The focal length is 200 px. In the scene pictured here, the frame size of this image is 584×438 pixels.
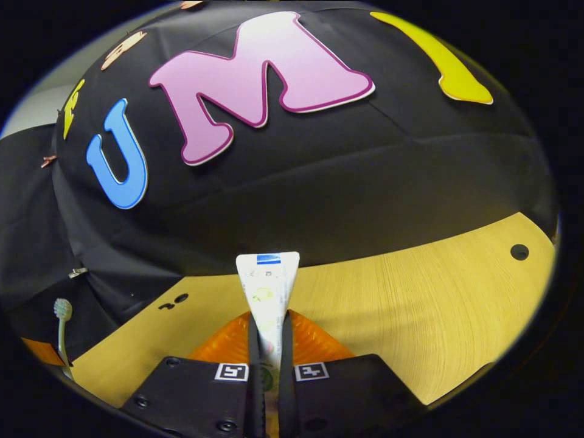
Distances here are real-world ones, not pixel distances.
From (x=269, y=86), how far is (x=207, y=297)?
548 millimetres

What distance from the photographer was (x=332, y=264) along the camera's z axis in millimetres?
402

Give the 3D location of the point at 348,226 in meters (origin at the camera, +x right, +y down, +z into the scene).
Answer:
(0.101, 0.015, 0.338)

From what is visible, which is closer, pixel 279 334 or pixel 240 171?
pixel 279 334

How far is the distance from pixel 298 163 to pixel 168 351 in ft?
1.528

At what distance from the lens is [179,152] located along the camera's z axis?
1.016 ft

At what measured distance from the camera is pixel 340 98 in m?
0.226

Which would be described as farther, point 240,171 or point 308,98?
point 240,171

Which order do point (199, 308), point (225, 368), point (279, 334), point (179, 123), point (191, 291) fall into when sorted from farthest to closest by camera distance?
point (191, 291)
point (199, 308)
point (179, 123)
point (279, 334)
point (225, 368)

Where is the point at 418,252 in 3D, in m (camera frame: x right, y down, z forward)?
(0.243, 0.069, 0.311)

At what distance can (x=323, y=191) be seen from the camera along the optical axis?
1.017 feet

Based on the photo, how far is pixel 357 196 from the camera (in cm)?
30.2

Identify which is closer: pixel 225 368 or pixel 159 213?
pixel 225 368

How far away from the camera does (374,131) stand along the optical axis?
242 mm

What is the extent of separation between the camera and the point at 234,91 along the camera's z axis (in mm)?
239

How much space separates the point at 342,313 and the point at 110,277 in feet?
3.031

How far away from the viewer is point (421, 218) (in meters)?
0.294

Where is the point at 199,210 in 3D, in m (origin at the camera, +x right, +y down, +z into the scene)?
(-0.194, -0.021, 0.381)

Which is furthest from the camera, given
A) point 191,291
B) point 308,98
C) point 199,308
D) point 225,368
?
point 191,291

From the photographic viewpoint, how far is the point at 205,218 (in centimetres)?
39.3

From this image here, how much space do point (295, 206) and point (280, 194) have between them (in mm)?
34

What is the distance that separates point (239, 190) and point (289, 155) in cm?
11.5

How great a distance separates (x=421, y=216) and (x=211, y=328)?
1.506ft
